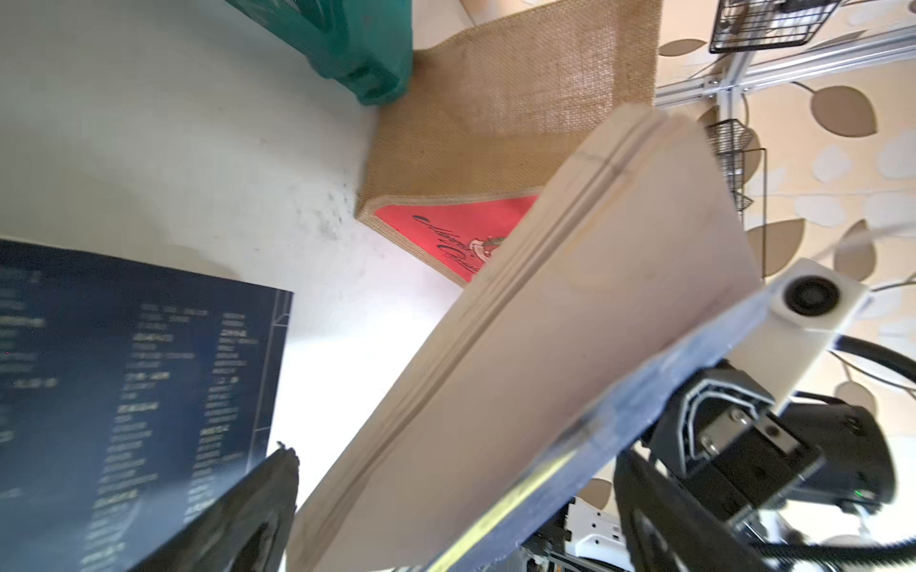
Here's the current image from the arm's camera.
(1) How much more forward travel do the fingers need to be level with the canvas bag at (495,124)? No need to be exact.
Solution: That'd be 25 centimeters.
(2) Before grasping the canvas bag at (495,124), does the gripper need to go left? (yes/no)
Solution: no
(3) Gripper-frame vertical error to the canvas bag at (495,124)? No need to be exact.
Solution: That's 8 centimeters up, gripper frame.
